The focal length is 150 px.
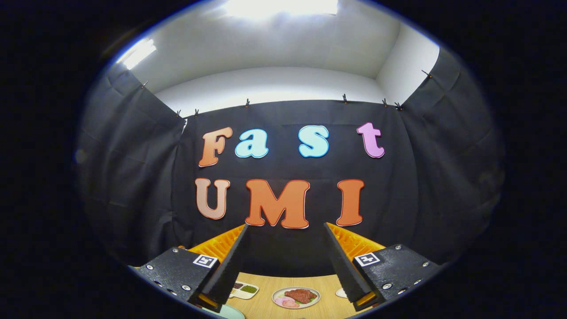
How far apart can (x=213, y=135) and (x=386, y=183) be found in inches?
53.32

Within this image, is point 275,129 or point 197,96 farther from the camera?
point 197,96

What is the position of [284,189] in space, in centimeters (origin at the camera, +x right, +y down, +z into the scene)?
(-1.3, 16.3, 83.8)

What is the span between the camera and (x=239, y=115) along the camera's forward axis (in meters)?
1.095

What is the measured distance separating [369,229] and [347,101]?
1126 millimetres

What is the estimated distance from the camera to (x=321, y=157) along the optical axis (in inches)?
35.09

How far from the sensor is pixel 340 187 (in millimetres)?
817

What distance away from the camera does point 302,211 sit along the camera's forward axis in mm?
788

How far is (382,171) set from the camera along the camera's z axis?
0.824 meters

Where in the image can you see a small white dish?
(244, 289)

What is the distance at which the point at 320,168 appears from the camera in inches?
34.18

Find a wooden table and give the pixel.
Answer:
[266, 303]

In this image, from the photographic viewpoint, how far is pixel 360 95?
1.363 metres

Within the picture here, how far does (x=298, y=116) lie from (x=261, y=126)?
28.6 cm

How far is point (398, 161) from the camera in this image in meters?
0.831

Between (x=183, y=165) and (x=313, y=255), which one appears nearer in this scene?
(x=313, y=255)

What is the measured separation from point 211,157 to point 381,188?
121.2cm

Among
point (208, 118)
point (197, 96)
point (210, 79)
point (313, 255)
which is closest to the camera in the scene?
point (313, 255)

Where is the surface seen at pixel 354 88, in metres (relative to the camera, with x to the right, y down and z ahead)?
(0.842, -1.095, 1.422)

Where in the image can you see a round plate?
(296,297)
